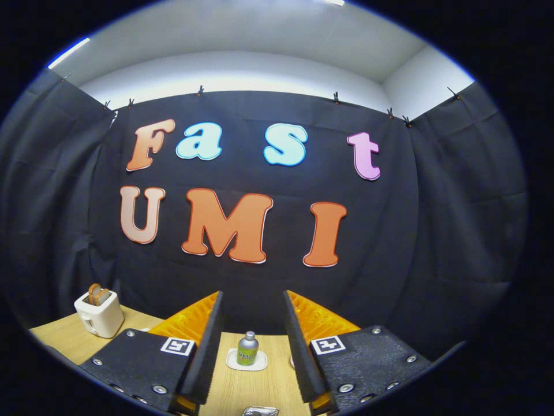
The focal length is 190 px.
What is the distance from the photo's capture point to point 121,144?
74.9cm

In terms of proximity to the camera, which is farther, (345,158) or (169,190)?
(345,158)

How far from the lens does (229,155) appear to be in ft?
2.514

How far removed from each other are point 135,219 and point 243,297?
2.132 feet

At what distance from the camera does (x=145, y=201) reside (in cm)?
72.4

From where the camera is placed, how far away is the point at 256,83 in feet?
2.862

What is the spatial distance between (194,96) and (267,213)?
2.782 ft

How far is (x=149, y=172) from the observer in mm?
740

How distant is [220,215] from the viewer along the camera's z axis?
731mm

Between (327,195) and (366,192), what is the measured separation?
0.199 metres

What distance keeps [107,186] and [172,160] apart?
46.5 centimetres

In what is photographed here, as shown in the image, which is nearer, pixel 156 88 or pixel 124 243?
pixel 124 243

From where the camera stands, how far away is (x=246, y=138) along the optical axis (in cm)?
78.1

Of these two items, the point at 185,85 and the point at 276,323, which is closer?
the point at 276,323

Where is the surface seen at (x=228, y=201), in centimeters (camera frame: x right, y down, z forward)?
(-19.2, -2.9, 74.2)

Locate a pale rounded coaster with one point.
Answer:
(234, 361)

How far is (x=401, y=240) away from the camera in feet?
2.574

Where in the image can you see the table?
[238,387]

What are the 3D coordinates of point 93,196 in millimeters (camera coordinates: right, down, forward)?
(-1062, -100, 710)
